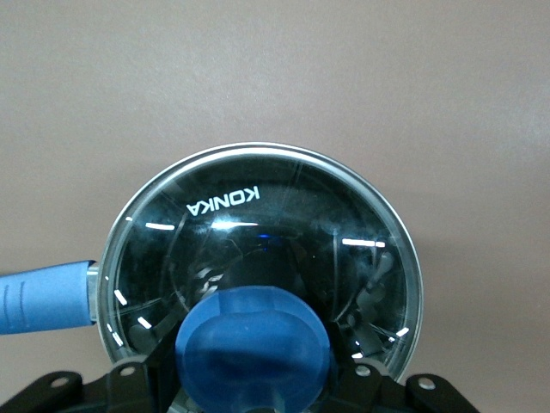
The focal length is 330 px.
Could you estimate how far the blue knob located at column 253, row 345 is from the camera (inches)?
around 4.6 in
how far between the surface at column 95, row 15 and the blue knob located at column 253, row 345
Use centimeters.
around 25.2 cm
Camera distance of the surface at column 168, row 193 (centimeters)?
around 16.3 cm
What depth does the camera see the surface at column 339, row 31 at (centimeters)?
around 23.5 cm
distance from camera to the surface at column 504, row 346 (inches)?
around 10.6 in
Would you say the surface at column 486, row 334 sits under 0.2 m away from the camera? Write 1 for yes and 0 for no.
0
